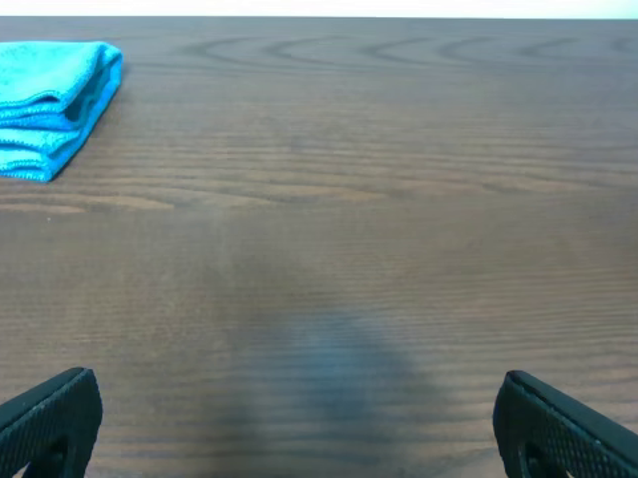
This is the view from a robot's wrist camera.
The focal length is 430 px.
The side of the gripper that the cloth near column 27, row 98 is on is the left.
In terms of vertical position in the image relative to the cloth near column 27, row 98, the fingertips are further down.
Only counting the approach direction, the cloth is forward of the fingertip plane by 25 cm.
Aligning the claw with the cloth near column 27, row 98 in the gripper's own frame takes 19 cm left and 3 cm up.
